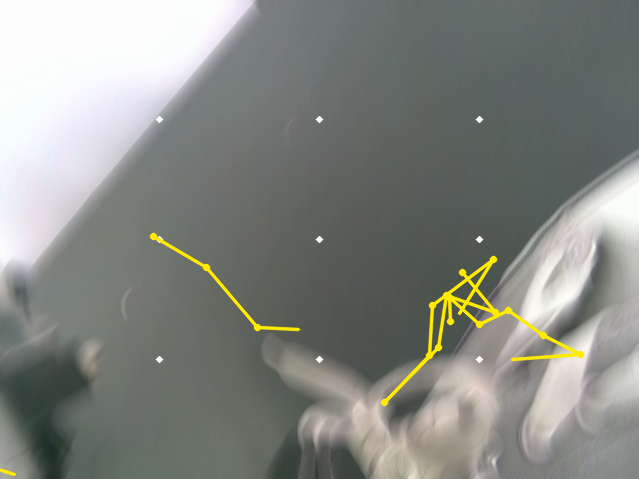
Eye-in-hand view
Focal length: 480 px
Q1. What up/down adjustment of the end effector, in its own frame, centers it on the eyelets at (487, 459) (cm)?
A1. Down 2.3 centimeters

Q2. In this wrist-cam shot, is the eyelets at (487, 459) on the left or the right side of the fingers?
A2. Right

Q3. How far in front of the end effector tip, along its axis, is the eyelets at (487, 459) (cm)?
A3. 2.4 centimeters

